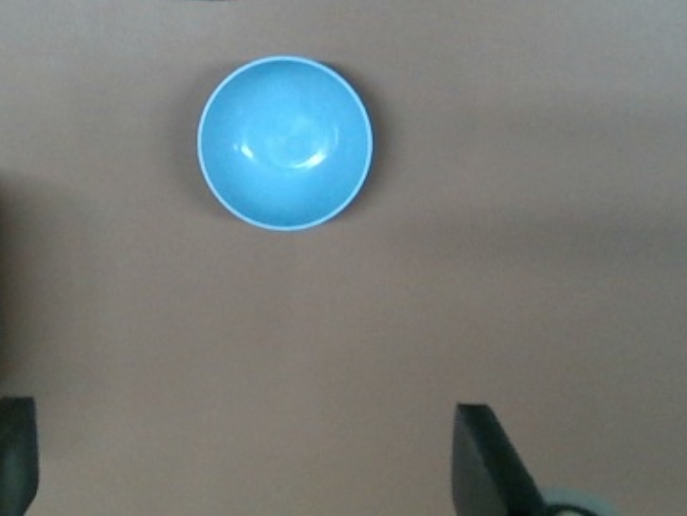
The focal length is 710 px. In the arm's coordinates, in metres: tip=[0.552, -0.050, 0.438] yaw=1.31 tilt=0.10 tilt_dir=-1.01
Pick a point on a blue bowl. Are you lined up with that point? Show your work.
Blue bowl: pixel (285, 141)
Where the gripper would land: (312, 167)
Gap right in the picture ≈ -0.021 m
Gap up in the picture ≈ 0.021 m
Picture right, in the arm's axes = (cos(yaw), sin(yaw)) = (cos(1.31), sin(1.31)) = (0.258, 0.966)
Picture up, in the arm's axes = (-sin(yaw), cos(yaw)) = (-0.966, 0.258)
Move = gap right × picture right + gap up × picture up = -0.021 × (0.258, 0.966) + 0.021 × (-0.966, 0.258) = (-0.026, -0.015) m
Goal = tip + move = (0.552, -0.050) + (-0.026, -0.015) = (0.526, -0.065) m
Length of the move = √((-0.026)² + (-0.015)²) = 0.030 m
Lined up (within 0.02 m)? 0.030 ≥ 0.02, so no
